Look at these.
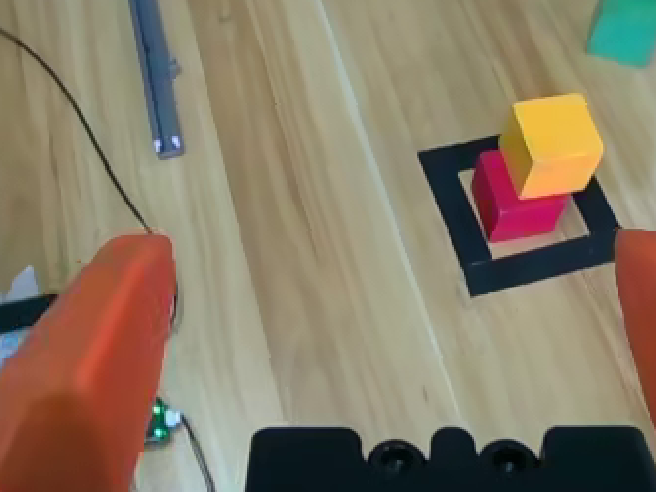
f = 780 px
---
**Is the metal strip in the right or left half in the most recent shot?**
Left

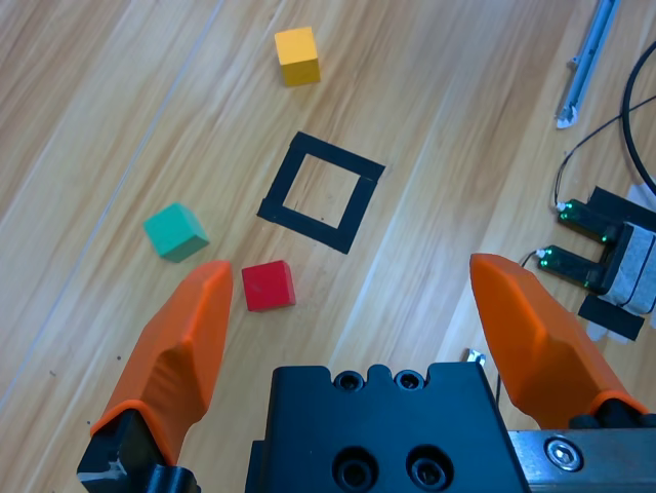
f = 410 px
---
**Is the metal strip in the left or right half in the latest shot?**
Right

